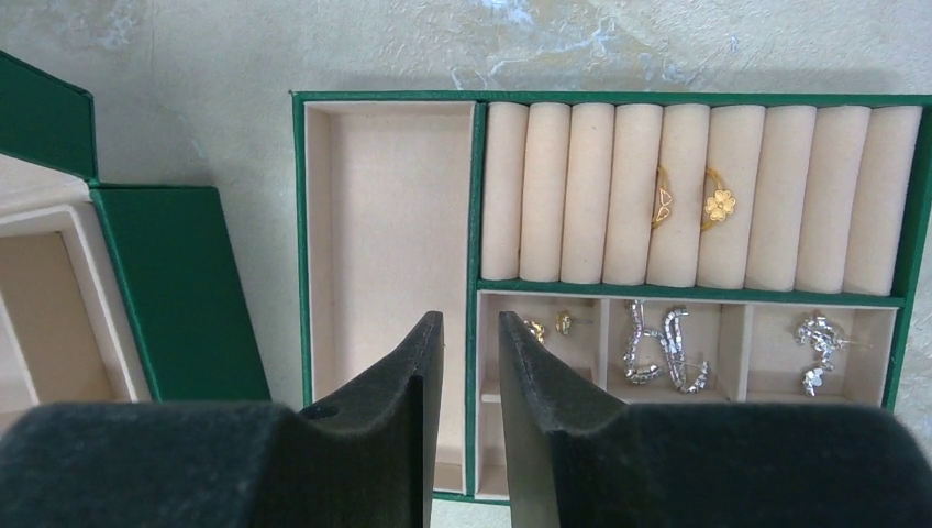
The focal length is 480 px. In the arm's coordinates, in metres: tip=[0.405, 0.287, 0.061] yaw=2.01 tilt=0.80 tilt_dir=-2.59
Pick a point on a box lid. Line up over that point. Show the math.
Box lid: pixel (46, 107)
Spot straight below the gripper: (479, 304)
Gap right in the image ≈ -0.117 m
Gap up in the image ≈ 0.063 m
Image right, in the arm's axes = (cos(yaw), sin(yaw)) = (cos(2.01), sin(2.01)) = (-0.425, 0.905)
Image up, in the arm's axes = (-sin(yaw), cos(yaw)) = (-0.905, -0.425)
Move = gap right × image right + gap up × image up = -0.117 × (-0.425, 0.905) + 0.063 × (-0.905, -0.425) = (-0.007, -0.133) m
Target = tip + move = (0.405, 0.287) + (-0.007, -0.133) = (0.398, 0.154) m
Distance to move = √((-0.007)² + (-0.133)²) = 0.133 m
Already lined up (within 0.02 m)? 0.133 ≥ 0.02, so no
